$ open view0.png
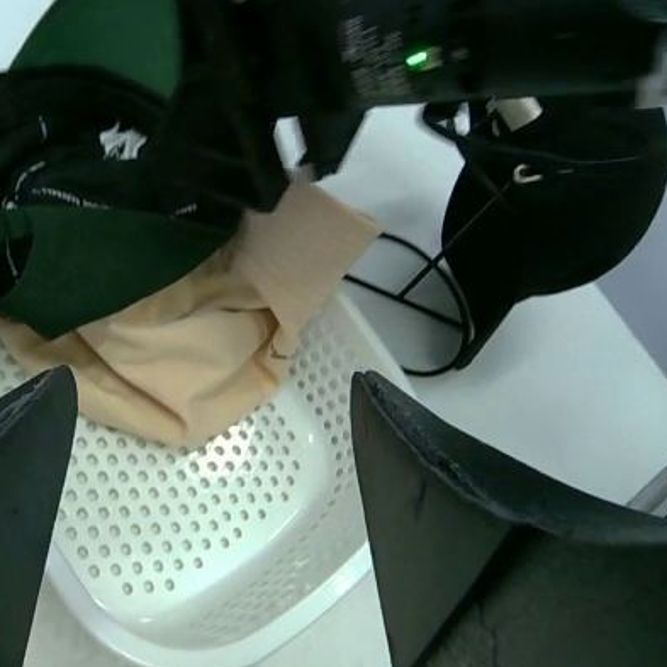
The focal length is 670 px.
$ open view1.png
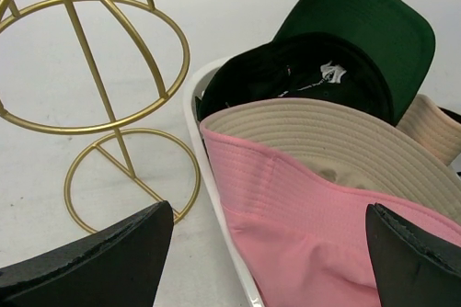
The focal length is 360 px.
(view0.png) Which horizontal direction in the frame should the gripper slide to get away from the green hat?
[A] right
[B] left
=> A
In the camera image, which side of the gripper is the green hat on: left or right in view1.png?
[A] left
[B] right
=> B
